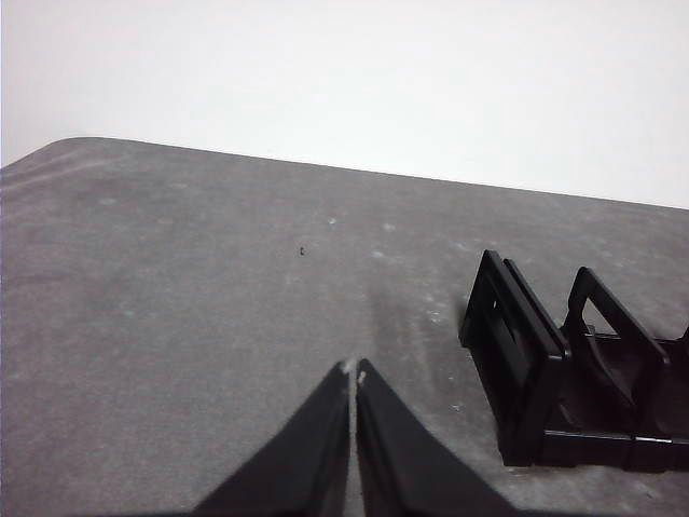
Do you think point (567, 90) or point (121, 348) is closer to the camera?
a) point (121, 348)
b) point (567, 90)

a)

nearer the camera? point (320, 111) or point (494, 398)
a) point (494, 398)
b) point (320, 111)

a)

ok so point (126, 304) and point (547, 294), which one is further away from the camera in this shot
a) point (547, 294)
b) point (126, 304)

a)

How far away from the viewer does point (181, 119) sit?
a) 714 mm
b) 1491 mm

a)

how far point (494, 398) from point (547, 294)
a) 91 mm
b) 188 mm
c) 391 mm

b)

